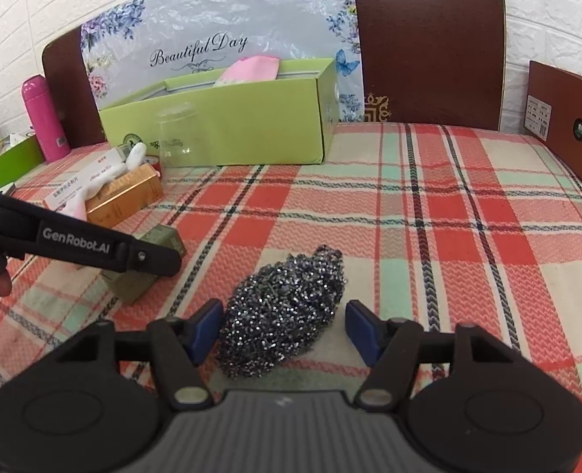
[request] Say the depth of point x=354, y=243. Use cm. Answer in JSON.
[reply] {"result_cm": 21.9}
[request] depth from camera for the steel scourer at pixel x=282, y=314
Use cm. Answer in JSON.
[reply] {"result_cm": 12.7}
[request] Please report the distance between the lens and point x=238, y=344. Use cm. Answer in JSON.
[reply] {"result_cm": 12.3}
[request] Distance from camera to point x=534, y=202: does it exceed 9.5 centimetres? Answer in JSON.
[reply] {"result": true}
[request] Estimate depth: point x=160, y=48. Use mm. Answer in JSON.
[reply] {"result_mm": 404}
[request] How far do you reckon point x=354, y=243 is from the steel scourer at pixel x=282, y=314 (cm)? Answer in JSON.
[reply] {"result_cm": 10.7}
